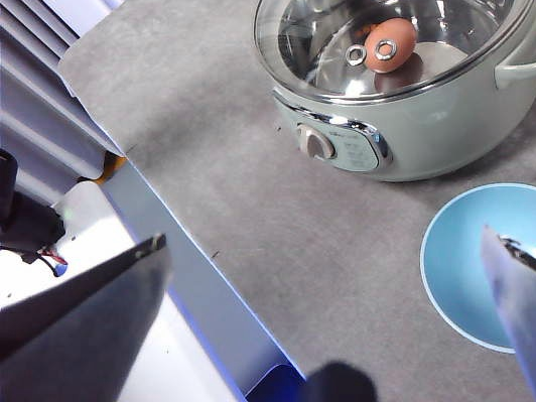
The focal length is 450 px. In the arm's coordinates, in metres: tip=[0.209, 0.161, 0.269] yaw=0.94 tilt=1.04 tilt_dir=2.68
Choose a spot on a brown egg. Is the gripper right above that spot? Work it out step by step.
Brown egg: at (390, 43)
Spot straight below the gripper: (424, 399)
Offset right in the picture: about 0.014 m (measured parallel to the ground, though from here the point appears left of the landing spot)
Offset up in the picture: about 0.273 m
Picture right, in the arm's axes = (cos(yaw), sin(yaw)) = (cos(0.94), sin(0.94)) = (0.590, 0.808)
Picture up, in the arm's axes = (-sin(yaw), cos(yaw)) = (-0.808, 0.590)
Move = offset right * picture right + offset up * picture up = 0.014 * (0.590, 0.808) + 0.273 * (-0.808, 0.590) = (-0.212, 0.172) m
Target = tip + move = (0.209, 0.161) + (-0.212, 0.172) = (-0.003, 0.333) m
Distance to move = sqrt((-0.212)^2 + 0.172^2) = 0.273 m
Lined up (within 0.02 m)? 0.273 >= 0.02, so no
